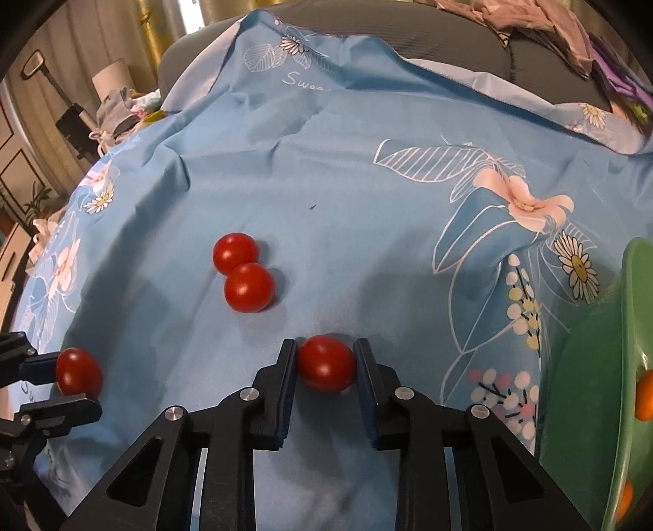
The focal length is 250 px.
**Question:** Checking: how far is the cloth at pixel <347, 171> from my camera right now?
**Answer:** Around 0.188 meters

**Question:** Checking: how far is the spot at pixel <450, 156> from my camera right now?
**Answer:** Around 0.170 meters

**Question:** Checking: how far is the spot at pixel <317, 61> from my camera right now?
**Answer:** Around 0.335 meters

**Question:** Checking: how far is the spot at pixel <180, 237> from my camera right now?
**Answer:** Around 0.185 meters

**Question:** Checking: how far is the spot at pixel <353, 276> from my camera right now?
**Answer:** Around 0.150 meters

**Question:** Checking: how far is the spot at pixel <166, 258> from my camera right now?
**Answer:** Around 0.174 meters

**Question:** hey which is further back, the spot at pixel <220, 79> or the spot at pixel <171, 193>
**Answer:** The spot at pixel <220, 79>

